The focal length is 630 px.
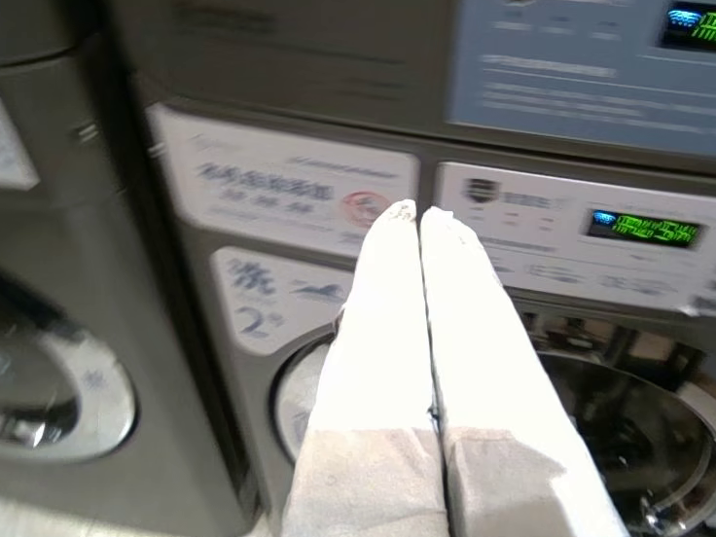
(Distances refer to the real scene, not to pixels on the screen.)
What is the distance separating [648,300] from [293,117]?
0.275 m

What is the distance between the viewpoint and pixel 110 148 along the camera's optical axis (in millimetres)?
514

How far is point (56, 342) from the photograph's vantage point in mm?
716

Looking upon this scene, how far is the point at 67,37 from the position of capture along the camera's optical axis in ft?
1.452

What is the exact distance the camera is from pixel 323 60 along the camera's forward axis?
363 mm

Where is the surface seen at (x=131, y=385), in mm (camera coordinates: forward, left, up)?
(764, 271, -140)

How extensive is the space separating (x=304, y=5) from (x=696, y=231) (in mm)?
270

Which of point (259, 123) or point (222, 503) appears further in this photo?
point (222, 503)

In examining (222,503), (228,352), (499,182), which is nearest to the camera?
(499,182)

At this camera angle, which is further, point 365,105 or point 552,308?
point 552,308

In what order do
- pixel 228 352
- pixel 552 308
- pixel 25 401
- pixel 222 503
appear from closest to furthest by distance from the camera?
1. pixel 552 308
2. pixel 228 352
3. pixel 25 401
4. pixel 222 503

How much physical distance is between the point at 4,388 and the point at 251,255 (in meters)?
0.543

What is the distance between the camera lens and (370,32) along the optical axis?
343mm

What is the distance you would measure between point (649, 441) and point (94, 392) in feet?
2.042

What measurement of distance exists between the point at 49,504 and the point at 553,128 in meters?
1.155

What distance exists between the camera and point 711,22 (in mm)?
299

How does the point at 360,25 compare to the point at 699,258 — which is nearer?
the point at 360,25

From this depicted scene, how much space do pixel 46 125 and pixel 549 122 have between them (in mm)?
367

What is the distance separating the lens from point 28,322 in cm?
70.1

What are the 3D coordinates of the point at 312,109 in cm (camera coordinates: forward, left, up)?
(39.1, 2.8, 9.7)

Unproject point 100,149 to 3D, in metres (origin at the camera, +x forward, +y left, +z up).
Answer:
(0.511, 0.206, 0.096)

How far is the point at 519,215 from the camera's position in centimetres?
41.3

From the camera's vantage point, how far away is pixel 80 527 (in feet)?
3.896
